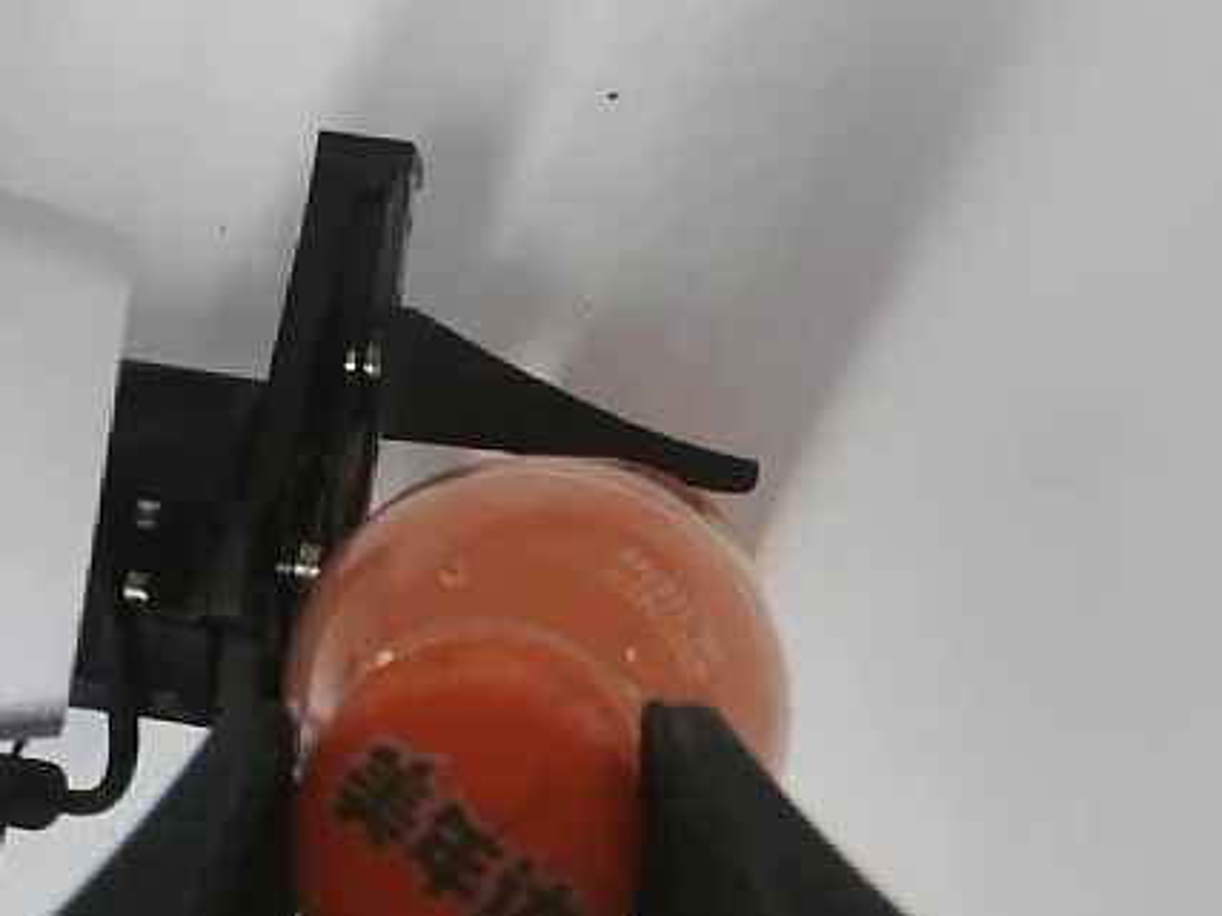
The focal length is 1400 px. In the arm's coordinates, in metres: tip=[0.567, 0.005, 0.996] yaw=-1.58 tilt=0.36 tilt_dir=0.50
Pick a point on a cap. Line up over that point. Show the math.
Cap: pixel (467, 860)
Where the gripper would land: (474, 810)
Gap right in the image ≈ 0.002 m
Gap up in the image ≈ 0.000 m
Image right, in the arm's axes = (cos(yaw), sin(yaw)) = (cos(-1.58), sin(-1.58)) = (-0.009, -1.000)
Image up, in the arm's axes = (-sin(yaw), cos(yaw)) = (1.000, -0.009)
Move = gap right × image right + gap up × image up = 0.002 × (-0.009, -1.000) + 0.000 × (1.000, -0.009) = (0.000, -0.002) m
Goal = tip + move = (0.567, 0.005) + (0.000, -0.002) = (0.567, 0.003) m
Length of the move = √(0.000² + (-0.002)²) = 0.002 m
Lined up to begin with (within 0.02 m)? 0.002 < 0.02, so yes
